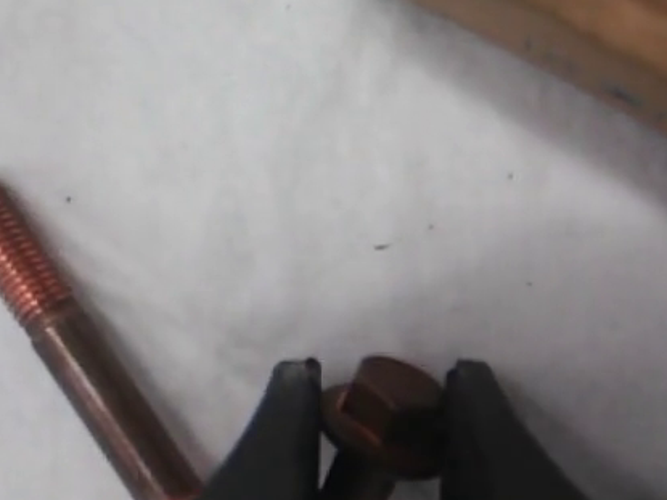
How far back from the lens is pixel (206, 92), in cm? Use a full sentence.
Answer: Relative to the camera, pixel (206, 92) sits at a depth of 14 cm.
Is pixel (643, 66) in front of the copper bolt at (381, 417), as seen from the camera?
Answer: yes
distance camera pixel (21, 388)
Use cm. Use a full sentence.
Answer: Relative to the camera, pixel (21, 388) sits at a depth of 15 cm.
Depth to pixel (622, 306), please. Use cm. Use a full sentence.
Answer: Pixel (622, 306) lies at roughly 13 cm from the camera.
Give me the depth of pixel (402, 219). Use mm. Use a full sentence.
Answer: From the viewpoint of this photo, pixel (402, 219) is 132 mm away.
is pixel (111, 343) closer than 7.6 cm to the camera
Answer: no
